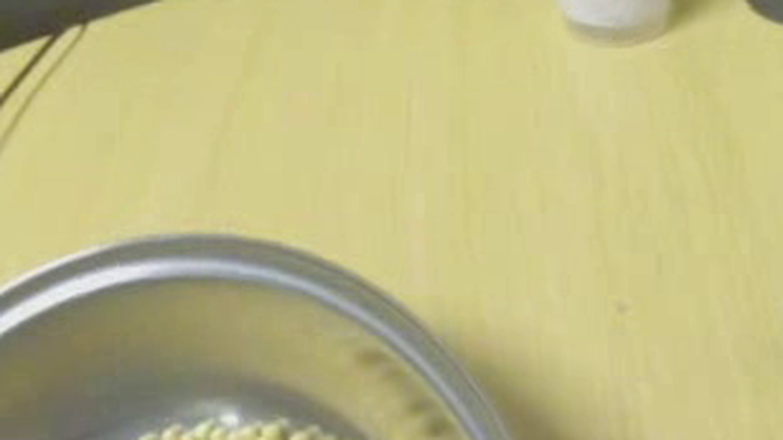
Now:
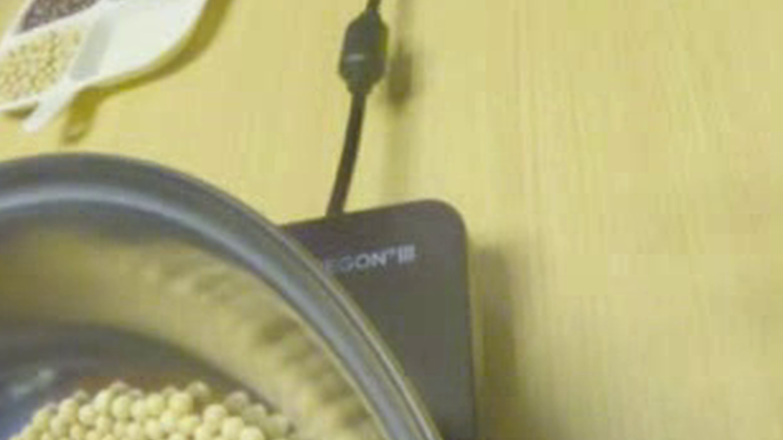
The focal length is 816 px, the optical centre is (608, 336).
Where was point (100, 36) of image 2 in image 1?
out of view
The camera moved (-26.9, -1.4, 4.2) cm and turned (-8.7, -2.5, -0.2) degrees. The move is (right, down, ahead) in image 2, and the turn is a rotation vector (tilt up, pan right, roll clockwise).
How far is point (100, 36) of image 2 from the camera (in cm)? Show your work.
Match in image 1: out of view, so can't triangulate
Depth ≈ 32.9 cm
